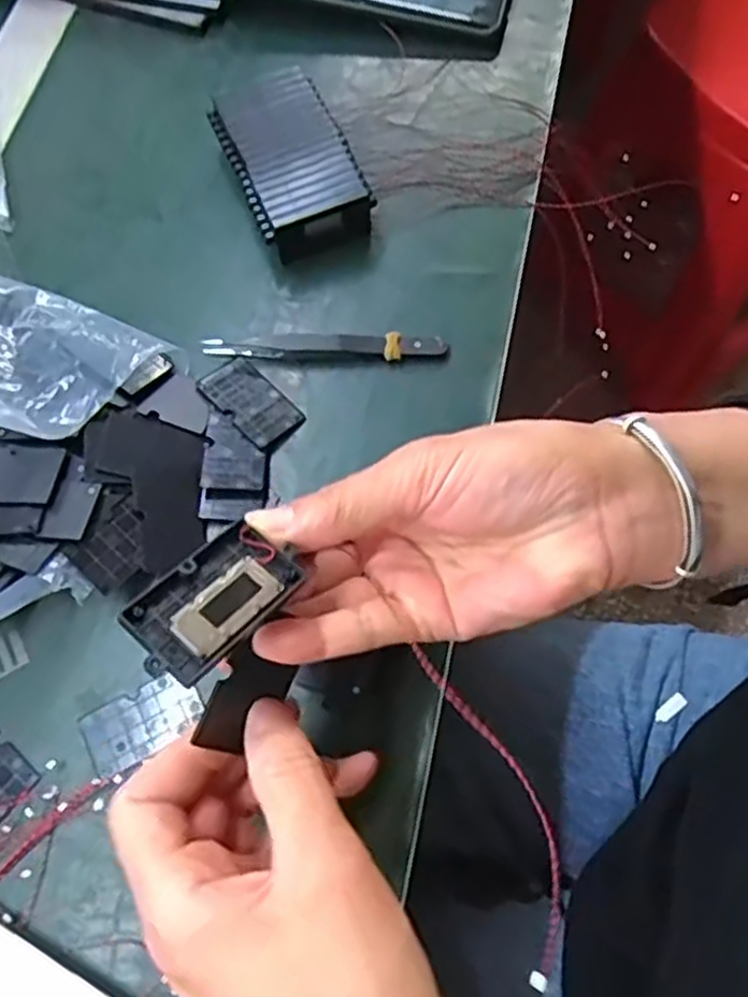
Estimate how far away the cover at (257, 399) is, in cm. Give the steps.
Opposite edges: (215, 370), (286, 438)
True span across the line of sight: about 4.7 cm
Span in the image = sqrt((286 - 215)^2 + (438 - 370)^2) = 98 px
Focal length: about 760 px
Distance = focal length * true span / span in the image = 760 * 4.7 / 98 = 36.4 cm
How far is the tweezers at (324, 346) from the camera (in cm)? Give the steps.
Opposite edges: (201, 346), (450, 347)
True span across the line of sight: about 12.2 cm
Span in the image = sqrt((450 - 201)^2 + (347 - 346)^2) = 249 px
Distance = focal length * true span / span in the image = 760 * 12.2 / 249 = 37.2 cm
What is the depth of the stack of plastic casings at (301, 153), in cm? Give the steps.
Opposite edges: (282, 69), (358, 234)
True span across the line of sight: about 9.6 cm
Span in the image = sqrt((358 - 282)^2 + (234 - 69)^2) = 182 px
Distance = focal length * true span / span in the image = 760 * 9.6 / 182 = 40.1 cm
